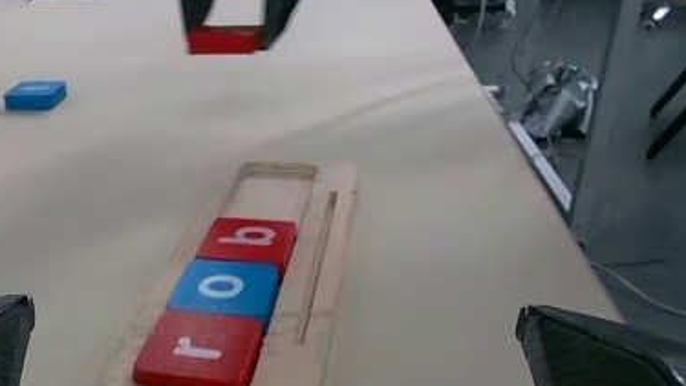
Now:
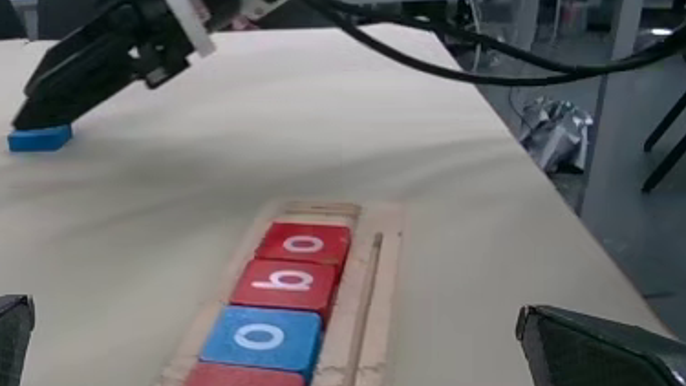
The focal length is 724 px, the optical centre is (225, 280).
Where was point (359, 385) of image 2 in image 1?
[311, 328]
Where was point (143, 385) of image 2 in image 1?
[122, 329]
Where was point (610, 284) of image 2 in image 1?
[566, 244]
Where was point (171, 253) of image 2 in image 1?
[155, 209]
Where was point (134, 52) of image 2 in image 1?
moved
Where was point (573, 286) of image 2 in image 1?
[531, 245]
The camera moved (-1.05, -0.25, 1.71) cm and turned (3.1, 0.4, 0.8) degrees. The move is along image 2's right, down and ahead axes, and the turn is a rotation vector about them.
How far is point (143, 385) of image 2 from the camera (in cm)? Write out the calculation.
Same point in image 1: (122, 329)
Lens distortion: small
Without the rotation = (122, 329) rotated by (-3.1, -0.4, -0.8) degrees = (117, 370)
Shift in x = 117 - 143 = -26 px
Pixels from centre = 117 - 225 = -108 px
Depth = (focal length × move right - pixels from centre × move ahead) / shift = (724 × (-1.05) - (-108) × 1.71) / (-26) = (-760.2 - (-184.68)) / (-26) = -575.52 / (-26) = 22.1 cm
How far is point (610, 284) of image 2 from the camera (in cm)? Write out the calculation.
Same point in image 1: (566, 244)
Lens distortion: small
Without the rotation = (566, 244) rotated by (-3.1, -0.4, -0.8) degrees = (559, 279)
Shift in x = 559 - 610 = -51 px
Pixels from centre = 559 - 225 = 334 px
Depth = (focal length × move right - pixels from centre × move ahead) / shift = (724 × (-1.05) - 334 × 1.71) / (-51) = (-760.2 - 571.14) / (-51) = -1331.34 / (-51) = 26.1 cm
